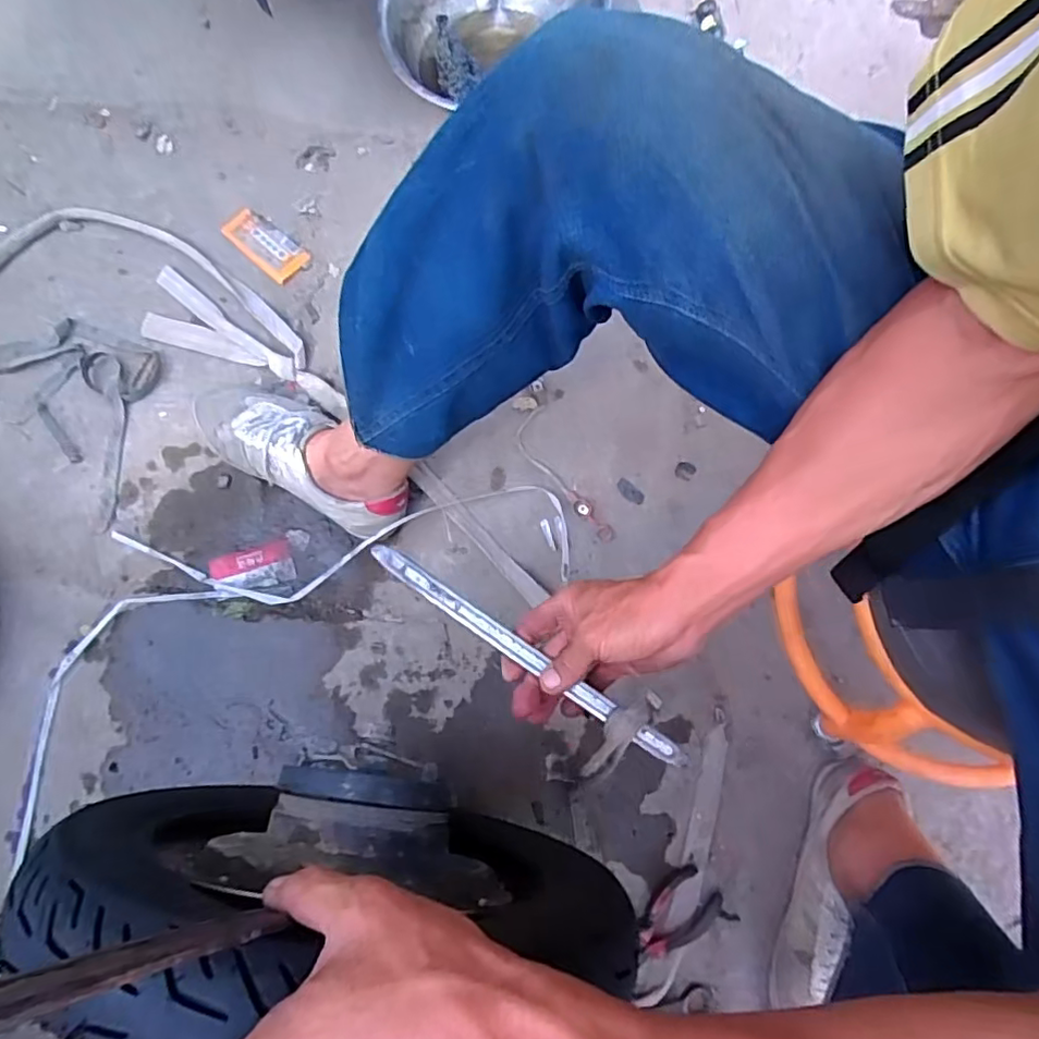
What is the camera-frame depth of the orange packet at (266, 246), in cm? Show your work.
Edges: (230, 218), (298, 272)
Physical size across the line of sight ≈ 11.2 cm
Size in pixels = √((298 − 230)² + (272 − 218)²) = 87 px
Focal length ≈ 640 px
Depth = focal length × physical size / size in pixels = 640 × 11.2 / 87 = 82.4 cm
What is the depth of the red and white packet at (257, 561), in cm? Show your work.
Edges: (211, 580), (293, 560)
Physical size across the line of sight ≈ 9.9 cm
Size in pixels = √((293 − 211)² + (580 − 560)²) = 84 px
Depth = focal length × physical size / size in pixels = 640 × 9.9 / 84 = 75.4 cm
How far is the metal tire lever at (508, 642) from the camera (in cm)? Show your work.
Edges: (371, 548), (680, 761)
Physical size across the line of sight ≈ 29.0 cm
Size in pixels = √((680 − 371)² + (761 − 548)²) = 375 px
Depth = focal length × physical size / size in pixels = 640 × 29.0 / 375 = 49.5 cm
